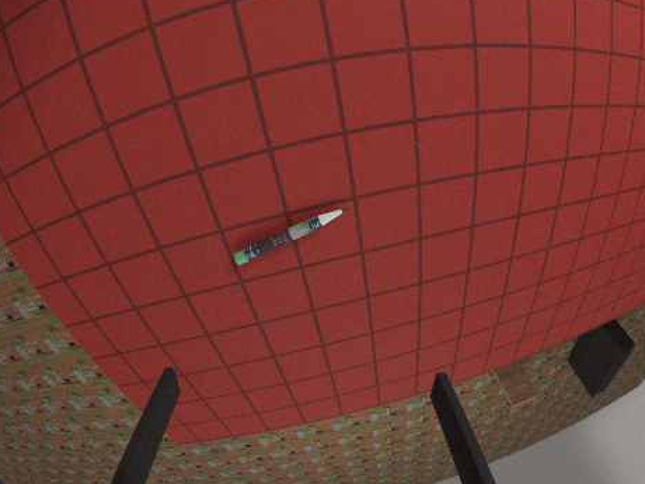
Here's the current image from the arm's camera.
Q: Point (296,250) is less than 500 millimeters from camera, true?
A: yes
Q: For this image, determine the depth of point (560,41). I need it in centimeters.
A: 22.6 centimeters
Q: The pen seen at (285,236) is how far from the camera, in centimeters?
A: 28.1 centimeters
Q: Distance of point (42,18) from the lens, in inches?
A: 6.3 inches
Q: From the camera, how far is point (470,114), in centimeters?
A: 25.7 centimeters
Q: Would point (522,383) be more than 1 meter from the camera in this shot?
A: yes
